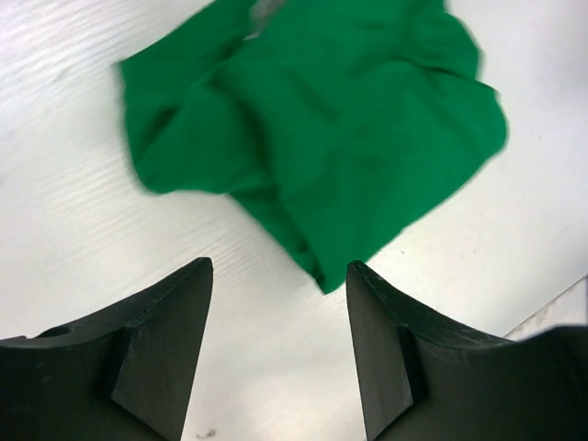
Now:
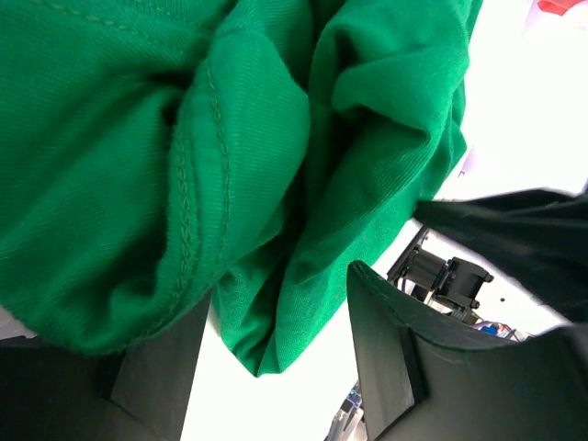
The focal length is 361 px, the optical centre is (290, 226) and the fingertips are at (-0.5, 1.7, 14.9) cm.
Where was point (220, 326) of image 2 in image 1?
[280, 243]
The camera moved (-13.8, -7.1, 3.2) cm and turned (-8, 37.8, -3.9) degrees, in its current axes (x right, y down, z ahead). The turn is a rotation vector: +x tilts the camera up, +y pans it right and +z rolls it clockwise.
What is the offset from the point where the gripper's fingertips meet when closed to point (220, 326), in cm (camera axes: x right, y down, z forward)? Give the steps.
Match in image 1: (280, 243)
Lens distortion: small
Without the rotation = (280, 243) rotated by (8, -37.8, 3.9) degrees = (-7, 177)
Disparity in x = -7 - 220 = -227 px
Pixels from centre = -7 - 290 = -297 px
Depth = (focal length * move right - pixels from centre * move ahead) / disparity = (361 * (-13.8) - (-297) * 3.2) / (-227) = (-4981.8 - (-950.4)) / (-227) = -4031.4 / (-227) = 17.8 cm
Right of the camera = (x - centre x) * depth / focal length = (220 - 290) * 17.8 / 361 = -3.5 cm
Down from the camera = (y - centre y) * depth / focal length = (326 - 226) * 17.8 / 361 = 4.9 cm
From the fingertips = (right, down, depth) - fingertips = (-3.5, 4.9, 17.8) - (-0.5, 1.7, 14.9) = (-3.0, 3.2, 2.9) cm
Is that point where the fingertips would close? no
